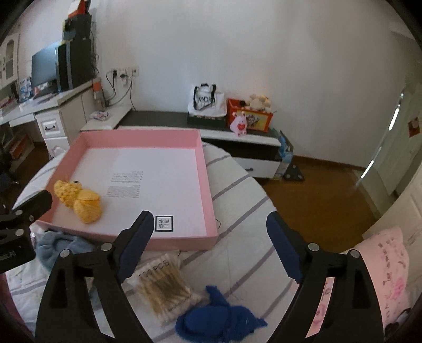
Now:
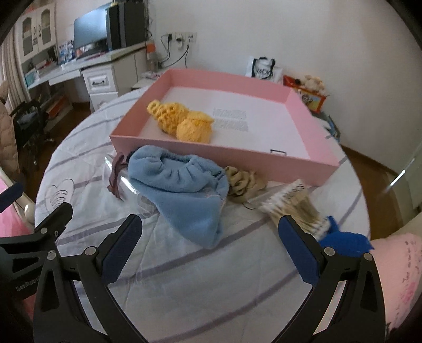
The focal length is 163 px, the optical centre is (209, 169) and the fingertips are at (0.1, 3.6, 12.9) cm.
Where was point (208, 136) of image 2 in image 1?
[97, 212]
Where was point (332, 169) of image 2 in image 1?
[213, 238]
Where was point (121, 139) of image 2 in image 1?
[36, 221]
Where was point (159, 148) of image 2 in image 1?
[53, 235]
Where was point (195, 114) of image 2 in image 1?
[84, 194]
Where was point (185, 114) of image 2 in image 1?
[76, 195]
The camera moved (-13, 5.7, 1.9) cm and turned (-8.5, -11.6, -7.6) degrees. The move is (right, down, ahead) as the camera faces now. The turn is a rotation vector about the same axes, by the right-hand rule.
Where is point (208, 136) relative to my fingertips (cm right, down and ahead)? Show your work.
In image 1: (97, 212)
Lens distortion: too large to triangulate
Depth ≈ 21.3 cm
Right of the camera = (x - centre x) * depth / focal length = (208 - 209) * 21.3 / 163 = -0.1 cm
Down from the camera = (y - centre y) * depth / focal length = (136 - 169) * 21.3 / 163 = -4.3 cm
From the fingertips = (right, down, depth) - fingertips = (-0.1, -4.3, 21.3) - (0.1, 3.6, 12.9) = (-0.2, -7.9, 8.4) cm
Is that point where the fingertips would close? no
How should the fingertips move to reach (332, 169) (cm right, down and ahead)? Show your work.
In image 1: (213, 238)
Lens distortion: too large to triangulate
Depth ≈ 16.6 cm
Right of the camera ≈ 15.8 cm
Down from the camera ≈ -0.1 cm
From the fingertips = (right, down, depth) - fingertips = (15.8, -0.1, 16.6) - (0.1, 3.6, 12.9) = (15.7, -3.7, 3.7) cm
Is that point where the fingertips would close? no
